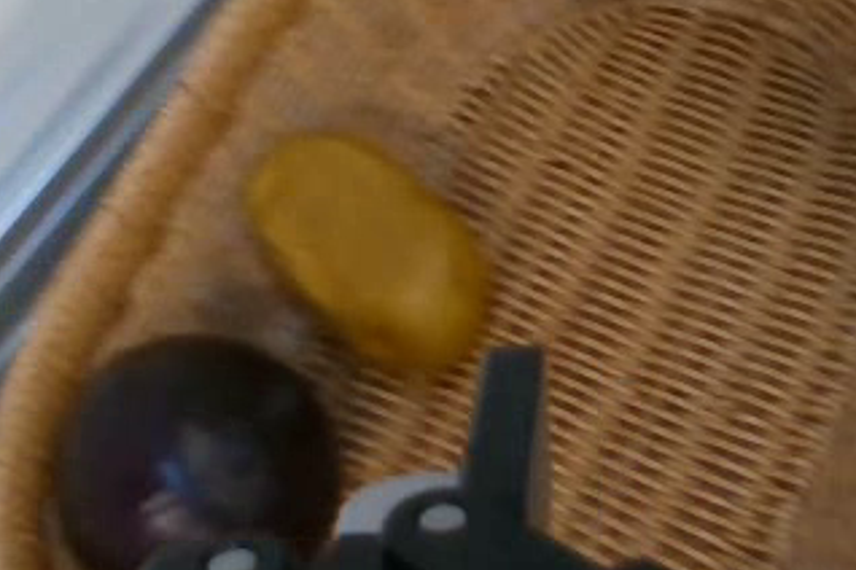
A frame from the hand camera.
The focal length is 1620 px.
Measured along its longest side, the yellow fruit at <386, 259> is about 0.088 m.
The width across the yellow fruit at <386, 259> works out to 0.047 m.
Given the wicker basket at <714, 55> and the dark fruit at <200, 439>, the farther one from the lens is the wicker basket.
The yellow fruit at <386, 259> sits 0.479 m from the camera.
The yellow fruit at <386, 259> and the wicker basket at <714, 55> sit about 0.140 m from each other.
